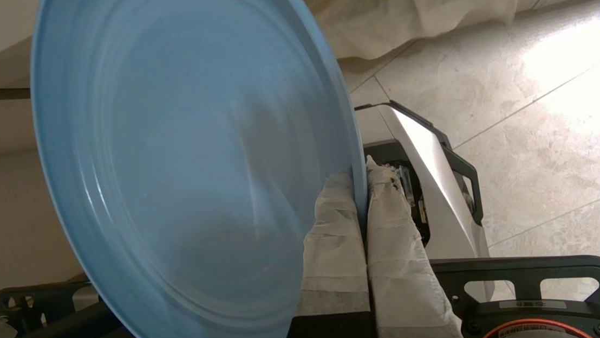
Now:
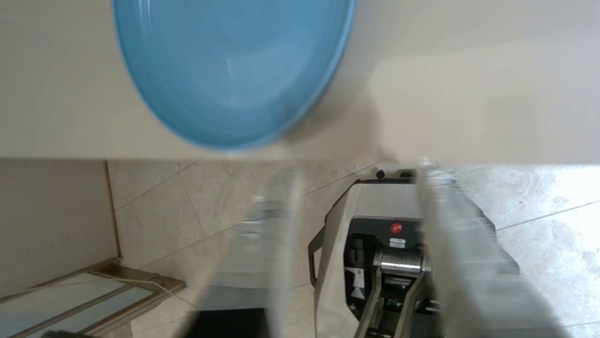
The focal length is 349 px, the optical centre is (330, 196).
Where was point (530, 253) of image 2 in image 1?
[490, 163]
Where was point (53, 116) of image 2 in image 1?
out of view
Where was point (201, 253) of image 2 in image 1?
hidden
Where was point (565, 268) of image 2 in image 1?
[524, 170]
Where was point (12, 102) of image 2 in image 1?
out of view
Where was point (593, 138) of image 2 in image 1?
out of view
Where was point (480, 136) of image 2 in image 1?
out of view
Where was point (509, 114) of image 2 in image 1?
out of view
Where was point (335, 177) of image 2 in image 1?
hidden
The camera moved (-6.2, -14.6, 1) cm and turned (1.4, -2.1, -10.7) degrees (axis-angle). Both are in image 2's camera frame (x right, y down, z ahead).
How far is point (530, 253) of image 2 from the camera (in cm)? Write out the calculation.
Same point in image 1: (490, 163)
Lens distortion: small
With the camera's turn undone = (490, 163) rotated by (-1.4, 2.1, 10.7) degrees = (508, 203)
Disparity in y = 203 − 253 = -50 px
Pixels from centre = 203 − 196 = 7 px
Depth = (focal length × move down − pixels from centre × move ahead) ÷ disparity = (349 × (-14.6) − 7 × 1) ÷ (-50) = (-5095.4 − 7) ÷ (-50) = -5102.4 ÷ (-50) = 102.0 cm
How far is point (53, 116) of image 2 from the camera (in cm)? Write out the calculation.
Same point in image 1: out of view, so can't triangulate
Estimated depth ≈ 35.7 cm
